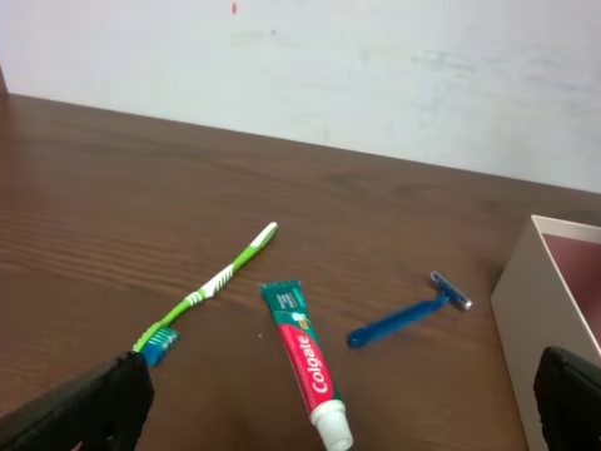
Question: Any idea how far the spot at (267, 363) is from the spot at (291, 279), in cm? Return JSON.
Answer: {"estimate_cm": 9.0}

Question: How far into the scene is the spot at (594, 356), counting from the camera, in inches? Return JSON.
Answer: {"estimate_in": 7.6}

